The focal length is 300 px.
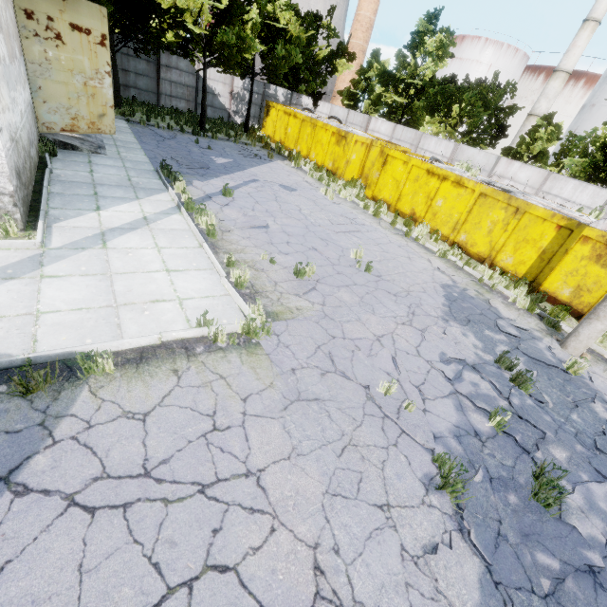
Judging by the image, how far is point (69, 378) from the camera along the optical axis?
3803 millimetres

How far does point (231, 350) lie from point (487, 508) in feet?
13.4

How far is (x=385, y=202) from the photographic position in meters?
15.7

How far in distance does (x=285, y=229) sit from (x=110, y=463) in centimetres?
794

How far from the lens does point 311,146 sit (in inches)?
798

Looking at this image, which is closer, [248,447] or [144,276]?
[248,447]

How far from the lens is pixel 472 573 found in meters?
3.20

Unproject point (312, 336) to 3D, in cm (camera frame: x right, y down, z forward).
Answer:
(17, 62, 573)

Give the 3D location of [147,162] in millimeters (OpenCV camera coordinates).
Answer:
(-6048, -5460, 11766)

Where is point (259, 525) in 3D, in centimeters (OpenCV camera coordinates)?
(-44, 224, 306)

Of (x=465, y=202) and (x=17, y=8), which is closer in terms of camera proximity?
(x=17, y=8)

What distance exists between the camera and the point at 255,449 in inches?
145

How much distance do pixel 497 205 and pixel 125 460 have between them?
13.4 m

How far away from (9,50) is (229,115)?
75.7 ft

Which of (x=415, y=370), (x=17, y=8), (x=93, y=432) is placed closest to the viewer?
(x=93, y=432)

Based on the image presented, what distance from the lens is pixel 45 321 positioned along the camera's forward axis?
14.5ft

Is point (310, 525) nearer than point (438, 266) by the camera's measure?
Yes

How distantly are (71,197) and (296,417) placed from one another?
8.08 meters

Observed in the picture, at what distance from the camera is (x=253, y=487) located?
131 inches

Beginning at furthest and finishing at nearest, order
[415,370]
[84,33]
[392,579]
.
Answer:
[84,33], [415,370], [392,579]

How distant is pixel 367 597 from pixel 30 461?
350 centimetres

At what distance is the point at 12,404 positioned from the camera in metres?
3.39

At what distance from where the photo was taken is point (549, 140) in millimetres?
24578
